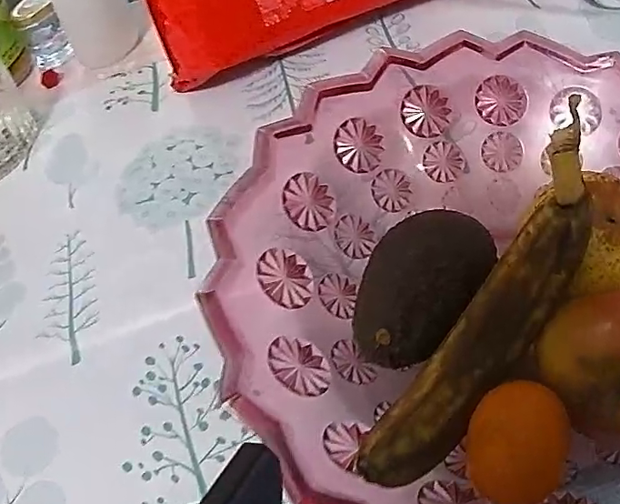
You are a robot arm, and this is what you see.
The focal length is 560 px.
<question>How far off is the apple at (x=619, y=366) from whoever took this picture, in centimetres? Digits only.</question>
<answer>17.6</answer>
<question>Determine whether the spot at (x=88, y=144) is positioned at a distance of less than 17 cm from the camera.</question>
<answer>no</answer>
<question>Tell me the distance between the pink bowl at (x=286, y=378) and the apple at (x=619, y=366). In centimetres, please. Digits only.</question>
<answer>12.8</answer>
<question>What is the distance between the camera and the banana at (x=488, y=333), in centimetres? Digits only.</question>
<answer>20.5</answer>
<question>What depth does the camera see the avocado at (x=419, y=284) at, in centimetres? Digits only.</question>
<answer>22.6</answer>
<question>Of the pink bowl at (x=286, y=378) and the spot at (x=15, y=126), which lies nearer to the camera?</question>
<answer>pink bowl at (x=286, y=378)</answer>
